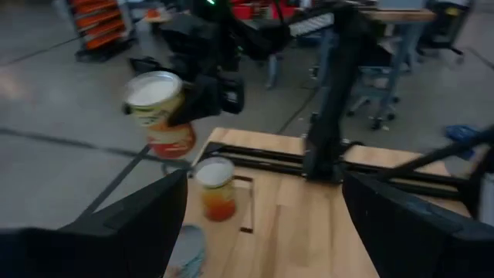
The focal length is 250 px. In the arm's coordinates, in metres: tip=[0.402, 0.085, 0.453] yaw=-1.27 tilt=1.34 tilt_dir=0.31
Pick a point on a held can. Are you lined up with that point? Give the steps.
Held can: pixel (216, 189)
Spot straight below the gripper: below the image
Offset right in the image ≈ -0.071 m
Offset up in the image ≈ 0.215 m
Image right, in the arm's axes = (cos(yaw), sin(yaw)) = (cos(-1.27), sin(-1.27)) = (0.296, -0.955)
Image up, in the arm's axes = (-sin(yaw), cos(yaw)) = (0.955, 0.296)
Move = offset right × image right + offset up × image up = -0.071 × (0.296, -0.955) + 0.215 × (0.955, 0.296) = (0.184, 0.131) m
Goal = tip + move = (0.402, 0.085) + (0.184, 0.131) = (0.586, 0.216) m
Distance to move = √(0.184² + 0.131²) = 0.226 m
Lined up (within 0.02 m)? 0.226 ≥ 0.02, so no
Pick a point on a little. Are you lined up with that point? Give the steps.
Little: pixel (157, 112)
Spot straight below the gripper: below the image
Offset right in the image ≈ -0.115 m
Offset up in the image ≈ 0.175 m
Image right, in the arm's axes = (cos(yaw), sin(yaw)) = (cos(-1.27), sin(-1.27)) = (0.296, -0.955)
Image up, in the arm's axes = (-sin(yaw), cos(yaw)) = (0.955, 0.296)
Move = offset right × image right + offset up × image up = -0.115 × (0.296, -0.955) + 0.175 × (0.955, 0.296) = (0.133, 0.162) m
Goal = tip + move = (0.402, 0.085) + (0.133, 0.162) = (0.535, 0.247) m
Distance to move = √(0.133² + 0.162²) = 0.210 m
Lined up (within 0.02 m)? 0.210 ≥ 0.02, so no
